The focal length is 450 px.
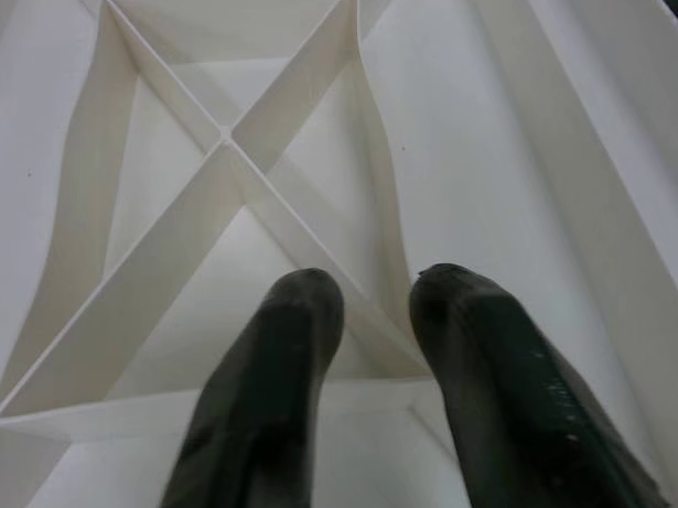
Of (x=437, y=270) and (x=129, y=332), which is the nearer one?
(x=437, y=270)

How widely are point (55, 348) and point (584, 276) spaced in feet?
0.466

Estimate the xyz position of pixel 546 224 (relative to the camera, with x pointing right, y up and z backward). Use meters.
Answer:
(0.066, 0.010, -0.142)

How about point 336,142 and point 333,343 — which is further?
point 336,142

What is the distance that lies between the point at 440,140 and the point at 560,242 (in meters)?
0.052

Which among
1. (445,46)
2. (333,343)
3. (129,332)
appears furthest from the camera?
(445,46)

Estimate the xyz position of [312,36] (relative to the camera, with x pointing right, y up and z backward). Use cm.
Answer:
(-0.9, 7.5, -15.4)

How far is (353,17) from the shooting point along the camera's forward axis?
161mm

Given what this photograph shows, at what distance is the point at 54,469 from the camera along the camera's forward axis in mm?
111

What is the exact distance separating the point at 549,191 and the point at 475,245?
34 millimetres

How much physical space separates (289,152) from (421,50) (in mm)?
70

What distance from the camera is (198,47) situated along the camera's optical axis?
0.172 m

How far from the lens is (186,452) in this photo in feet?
0.199

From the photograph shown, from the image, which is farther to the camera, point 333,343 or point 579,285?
point 579,285

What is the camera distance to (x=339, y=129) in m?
0.161

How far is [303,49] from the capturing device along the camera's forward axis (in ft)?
0.507

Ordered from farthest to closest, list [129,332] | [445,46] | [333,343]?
[445,46]
[129,332]
[333,343]

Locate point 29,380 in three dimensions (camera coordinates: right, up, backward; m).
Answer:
(-0.067, -0.028, -0.097)

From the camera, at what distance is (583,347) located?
0.124 m

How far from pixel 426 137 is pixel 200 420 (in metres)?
0.124

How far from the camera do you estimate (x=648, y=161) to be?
0.433 ft

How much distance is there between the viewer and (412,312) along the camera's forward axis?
0.097 meters

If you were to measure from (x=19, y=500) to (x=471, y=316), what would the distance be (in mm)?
114
